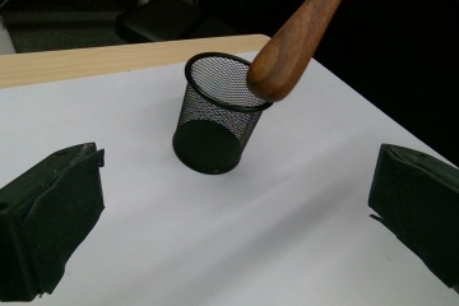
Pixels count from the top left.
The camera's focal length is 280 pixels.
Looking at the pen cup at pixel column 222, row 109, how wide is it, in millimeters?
Approximately 74 millimeters.
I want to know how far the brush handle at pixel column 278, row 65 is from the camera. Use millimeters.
Somewhere near 157 millimeters.
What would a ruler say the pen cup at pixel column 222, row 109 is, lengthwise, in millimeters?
I'd put the pen cup at pixel column 222, row 109 at 126 millimeters.
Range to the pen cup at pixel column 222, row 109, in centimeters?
23.8 centimeters or so.
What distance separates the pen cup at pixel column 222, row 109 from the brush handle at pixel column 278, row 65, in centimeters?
Roughly 8.7 centimeters.
